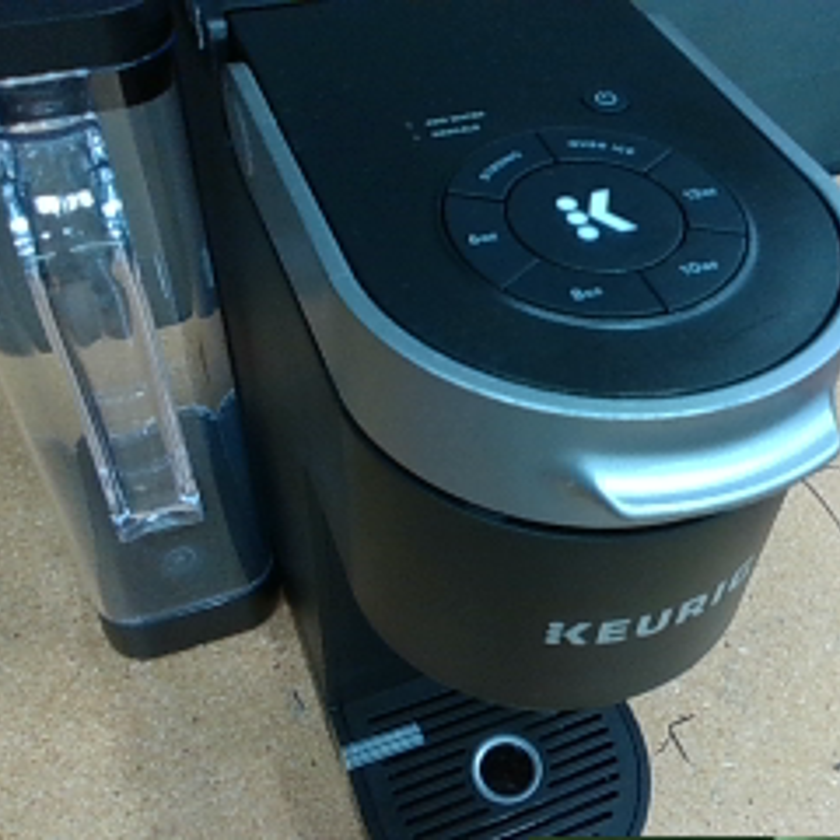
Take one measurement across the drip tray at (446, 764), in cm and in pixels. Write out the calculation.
Physical span ≈ 12.2 cm
Opposite edges: (344, 759), (645, 759)
Span in pixels = 645 - 344 = 301 px
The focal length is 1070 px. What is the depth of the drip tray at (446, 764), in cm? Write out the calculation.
Depth = focal length · physical span / span in pixels = 1070 · 12.2 / 301 = 43.4 cm
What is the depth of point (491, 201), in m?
0.231
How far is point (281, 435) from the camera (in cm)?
34.4
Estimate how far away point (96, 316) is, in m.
0.288
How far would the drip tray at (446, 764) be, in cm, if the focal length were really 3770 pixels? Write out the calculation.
Depth = focal length · physical span / span in pixels = 3770 · 12.2 / 301 = 152.8 cm
